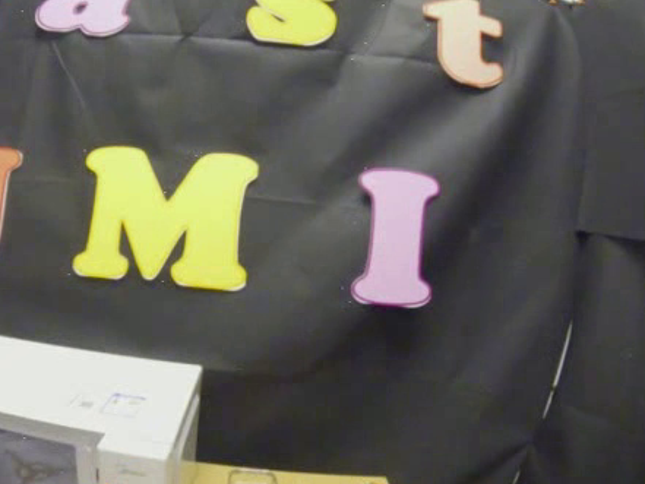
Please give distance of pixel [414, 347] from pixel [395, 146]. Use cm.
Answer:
47.8 cm
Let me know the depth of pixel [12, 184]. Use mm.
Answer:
864 mm
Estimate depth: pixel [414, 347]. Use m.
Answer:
0.968 m
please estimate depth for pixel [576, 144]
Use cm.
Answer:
97.6 cm
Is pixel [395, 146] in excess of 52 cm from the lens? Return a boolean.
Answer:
True
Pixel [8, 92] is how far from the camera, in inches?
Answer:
33.4 in
